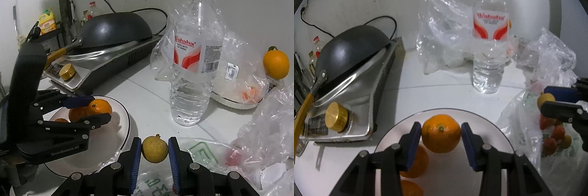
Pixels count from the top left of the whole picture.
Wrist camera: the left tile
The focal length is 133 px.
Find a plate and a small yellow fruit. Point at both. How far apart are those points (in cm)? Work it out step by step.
Plate: pixel (125, 120), depth ≈ 21.4 cm
Small yellow fruit: pixel (154, 151), depth ≈ 11.2 cm
Offset across the image ≈ 5.0 cm
Depth offset = 21.4 - 11.2 = 10.2 cm
Distance = sqrt(offset across the image^2 + depth offset^2) = sqrt(5.0^2 + 10.2^2) = 11.4 cm
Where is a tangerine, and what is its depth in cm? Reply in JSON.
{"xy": [98, 106], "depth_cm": 19.9}
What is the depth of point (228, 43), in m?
0.216
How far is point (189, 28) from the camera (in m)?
0.141
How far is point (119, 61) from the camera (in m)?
0.345
